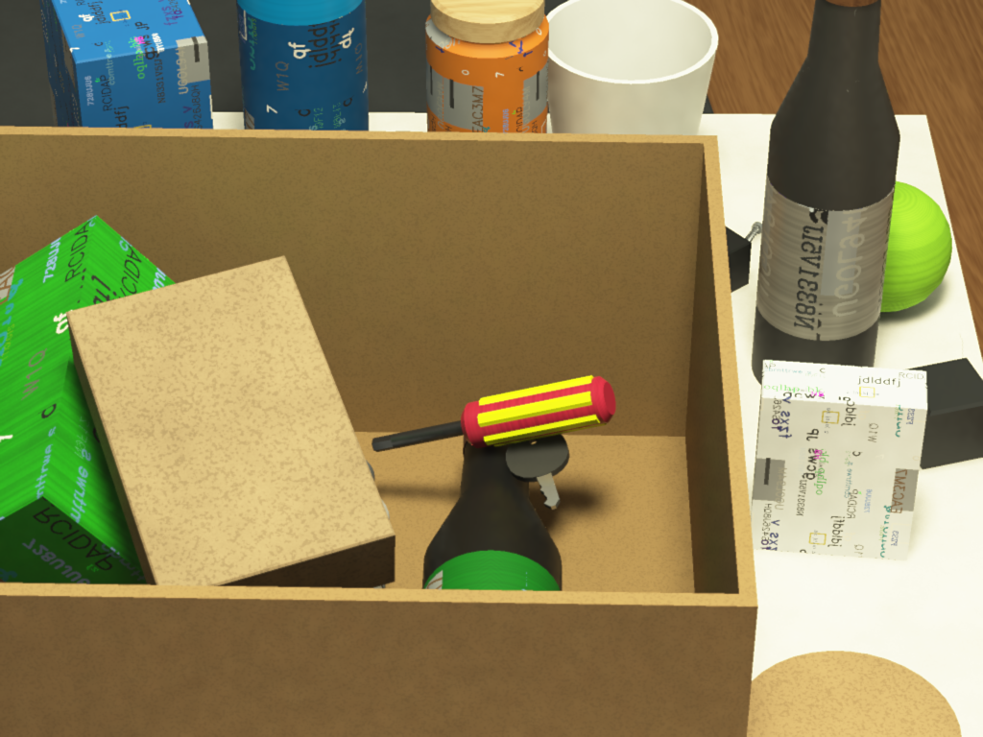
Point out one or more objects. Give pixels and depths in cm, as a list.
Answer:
- cube (952, 414): 124.0 cm
- screwdriver (519, 416): 117.3 cm

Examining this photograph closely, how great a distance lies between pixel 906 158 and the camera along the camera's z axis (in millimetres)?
1464

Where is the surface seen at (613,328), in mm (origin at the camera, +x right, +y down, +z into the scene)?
(56, -18, 1233)

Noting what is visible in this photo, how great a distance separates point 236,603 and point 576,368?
1.124 feet

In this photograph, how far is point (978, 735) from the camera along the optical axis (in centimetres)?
112.4

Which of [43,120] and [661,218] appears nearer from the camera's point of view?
[661,218]

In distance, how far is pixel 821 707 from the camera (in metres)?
1.130

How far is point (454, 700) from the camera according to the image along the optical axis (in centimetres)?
97.0

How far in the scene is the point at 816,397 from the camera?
115.7 cm

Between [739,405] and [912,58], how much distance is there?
89.08 inches

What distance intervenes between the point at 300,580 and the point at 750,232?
475mm

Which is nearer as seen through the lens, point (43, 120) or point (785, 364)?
point (785, 364)

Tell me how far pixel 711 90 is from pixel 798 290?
192.7cm

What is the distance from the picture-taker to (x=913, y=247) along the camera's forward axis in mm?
1314

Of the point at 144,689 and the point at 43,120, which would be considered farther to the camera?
the point at 43,120

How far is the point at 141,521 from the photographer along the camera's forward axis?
0.997 meters

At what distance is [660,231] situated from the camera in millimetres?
1199

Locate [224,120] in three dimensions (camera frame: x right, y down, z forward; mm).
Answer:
(-149, -139, 1492)
